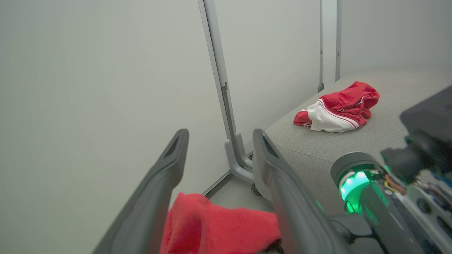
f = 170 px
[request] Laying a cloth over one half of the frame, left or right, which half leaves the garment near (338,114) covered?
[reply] right
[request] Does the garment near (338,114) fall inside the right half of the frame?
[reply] yes
